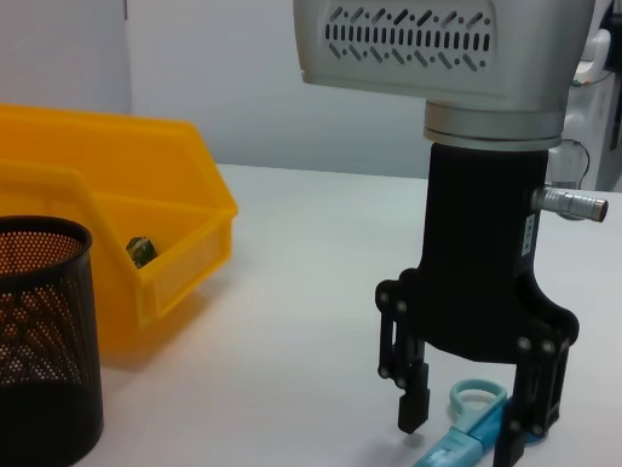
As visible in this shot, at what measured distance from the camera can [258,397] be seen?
412mm

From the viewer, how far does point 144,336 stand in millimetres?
473

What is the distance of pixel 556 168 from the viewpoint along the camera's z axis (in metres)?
1.94

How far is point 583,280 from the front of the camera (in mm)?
579

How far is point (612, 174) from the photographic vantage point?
2.12 metres

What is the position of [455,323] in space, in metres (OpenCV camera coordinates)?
(0.061, 0.038, 0.312)

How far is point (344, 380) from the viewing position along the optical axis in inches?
16.95

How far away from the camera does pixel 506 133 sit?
26.9cm

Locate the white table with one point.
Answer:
[281,347]

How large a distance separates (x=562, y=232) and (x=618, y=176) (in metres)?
1.59

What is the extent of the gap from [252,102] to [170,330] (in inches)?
18.61

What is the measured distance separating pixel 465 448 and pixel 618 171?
1.95 meters

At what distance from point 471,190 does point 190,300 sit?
0.945 ft

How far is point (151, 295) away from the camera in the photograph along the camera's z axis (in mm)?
423

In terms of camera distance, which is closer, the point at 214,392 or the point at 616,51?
the point at 214,392

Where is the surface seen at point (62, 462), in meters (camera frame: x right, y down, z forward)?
(-0.118, 0.109, 0.349)

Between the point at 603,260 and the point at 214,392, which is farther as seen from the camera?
the point at 603,260

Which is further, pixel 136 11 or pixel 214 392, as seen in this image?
pixel 136 11

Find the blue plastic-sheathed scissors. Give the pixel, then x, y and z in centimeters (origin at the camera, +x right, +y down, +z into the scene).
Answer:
[442, 461], at (6.2, 10.8, 34.9)
